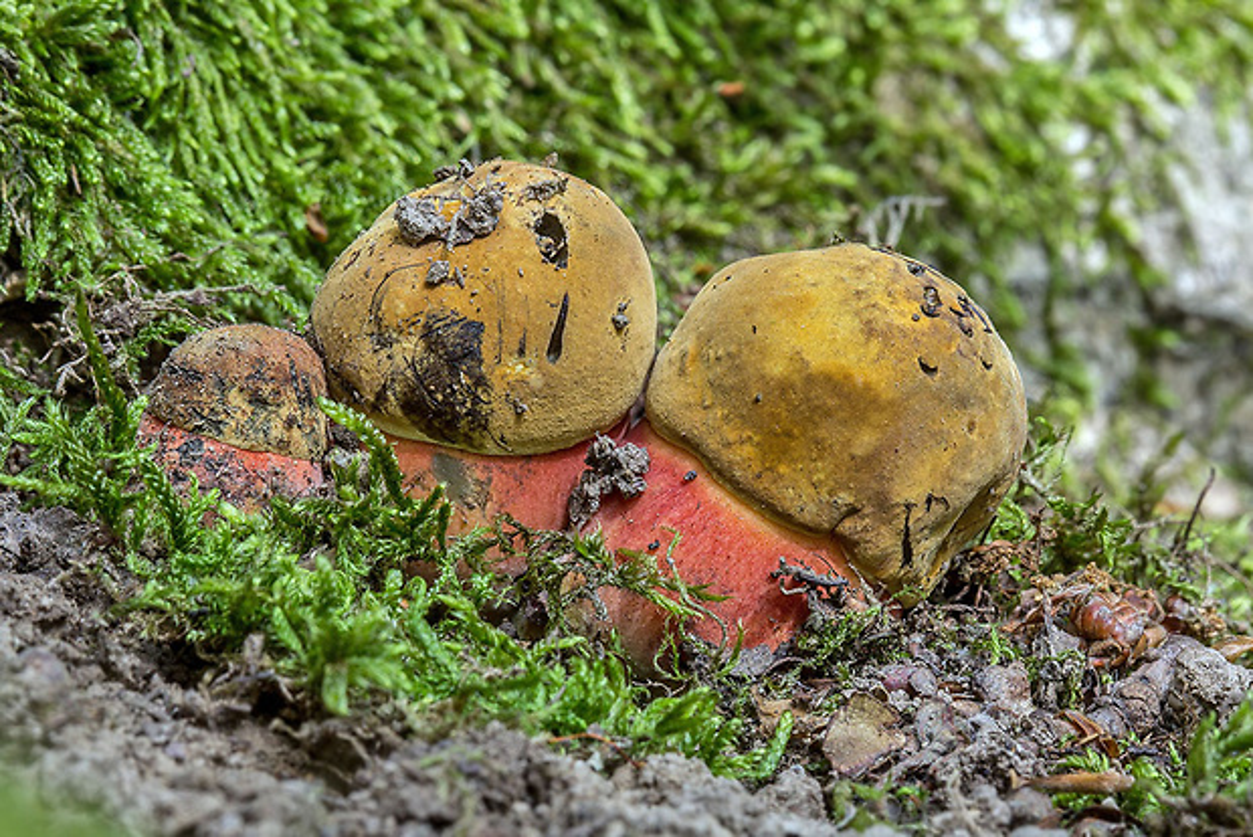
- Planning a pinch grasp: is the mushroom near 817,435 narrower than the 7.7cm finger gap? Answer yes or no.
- yes
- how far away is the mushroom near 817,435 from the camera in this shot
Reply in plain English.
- Looks like 13.7cm.
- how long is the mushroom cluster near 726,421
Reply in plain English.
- It's 9.0cm long.
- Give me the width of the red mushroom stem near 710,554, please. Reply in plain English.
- Probably around 2.5cm.
